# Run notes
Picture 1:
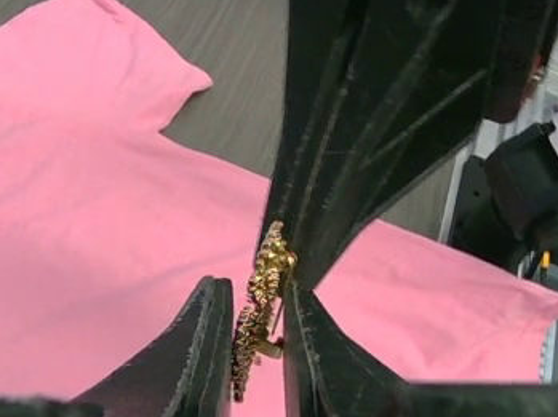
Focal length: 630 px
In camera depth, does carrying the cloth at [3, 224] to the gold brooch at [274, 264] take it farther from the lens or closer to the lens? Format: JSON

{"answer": "closer"}

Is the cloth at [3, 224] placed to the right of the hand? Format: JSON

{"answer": false}

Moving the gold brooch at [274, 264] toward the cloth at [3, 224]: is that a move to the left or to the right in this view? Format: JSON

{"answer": "left"}

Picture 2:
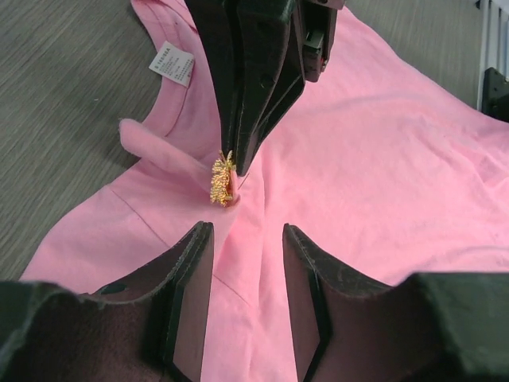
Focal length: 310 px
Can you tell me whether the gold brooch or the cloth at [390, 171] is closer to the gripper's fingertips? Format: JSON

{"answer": "gold brooch"}

